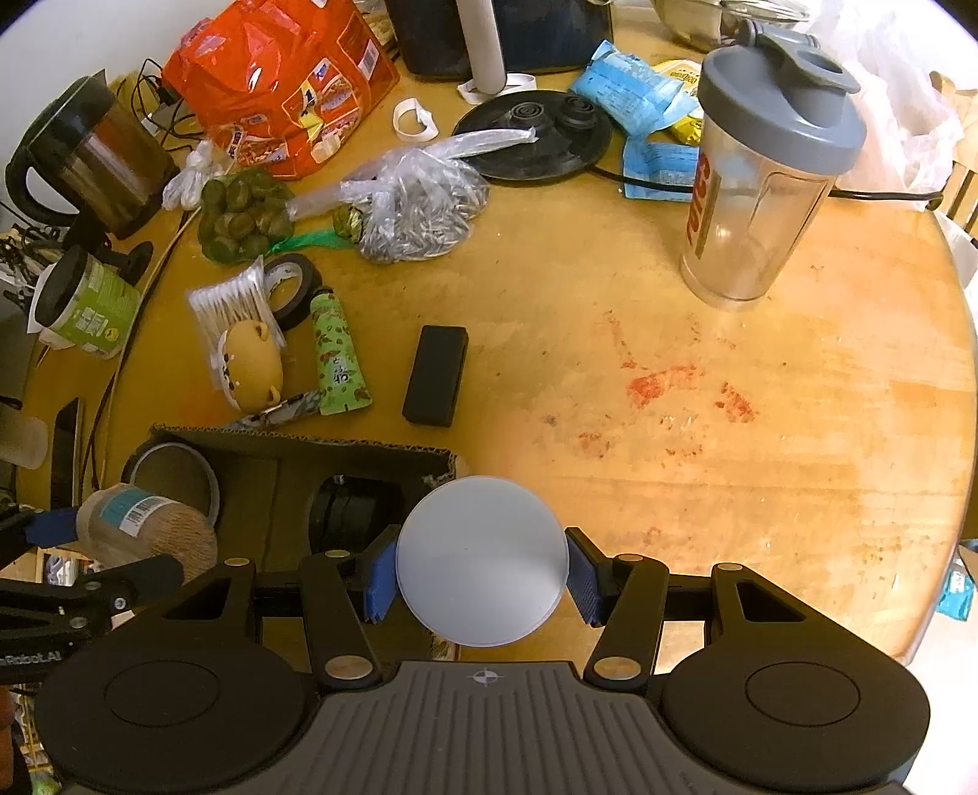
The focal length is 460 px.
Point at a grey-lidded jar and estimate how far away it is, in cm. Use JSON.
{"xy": [480, 560], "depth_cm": 11.4}
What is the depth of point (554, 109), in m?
0.345
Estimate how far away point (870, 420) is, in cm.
24.8
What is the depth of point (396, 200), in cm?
33.2
